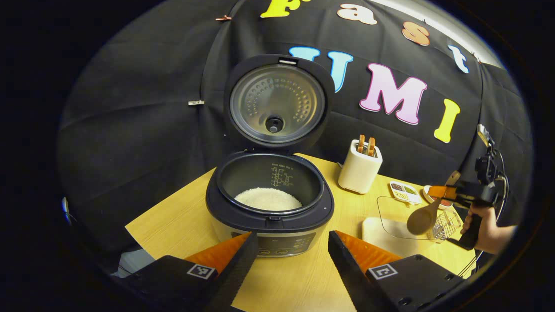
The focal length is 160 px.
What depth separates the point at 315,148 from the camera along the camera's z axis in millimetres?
793

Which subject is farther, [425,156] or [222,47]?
[222,47]

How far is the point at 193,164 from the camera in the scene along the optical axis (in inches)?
35.93

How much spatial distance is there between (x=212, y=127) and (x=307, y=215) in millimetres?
855

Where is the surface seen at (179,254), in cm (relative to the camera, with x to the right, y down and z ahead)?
(-21.4, 22.6, 22.0)

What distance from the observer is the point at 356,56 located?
571mm

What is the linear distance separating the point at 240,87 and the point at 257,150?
173 millimetres

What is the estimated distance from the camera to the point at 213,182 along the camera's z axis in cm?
25.4

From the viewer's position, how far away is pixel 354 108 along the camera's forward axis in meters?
0.68

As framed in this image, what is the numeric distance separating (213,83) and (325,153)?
789 mm

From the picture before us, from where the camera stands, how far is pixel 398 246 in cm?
24.8

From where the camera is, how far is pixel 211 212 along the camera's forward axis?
0.20 m

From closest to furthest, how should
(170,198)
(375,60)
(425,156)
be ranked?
(170,198) → (375,60) → (425,156)

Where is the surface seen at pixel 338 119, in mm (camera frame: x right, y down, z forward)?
(293, -207, 713)

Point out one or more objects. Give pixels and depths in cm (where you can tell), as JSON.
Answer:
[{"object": "table", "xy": [294, 288]}, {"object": "rice cooker", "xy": [270, 213], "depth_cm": 20.3}, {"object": "white toaster", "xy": [359, 168], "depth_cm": 47.8}, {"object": "wooden spoon", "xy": [423, 218]}]

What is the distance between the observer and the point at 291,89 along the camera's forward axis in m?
0.29

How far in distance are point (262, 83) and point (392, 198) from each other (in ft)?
2.09

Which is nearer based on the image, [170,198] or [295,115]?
[295,115]
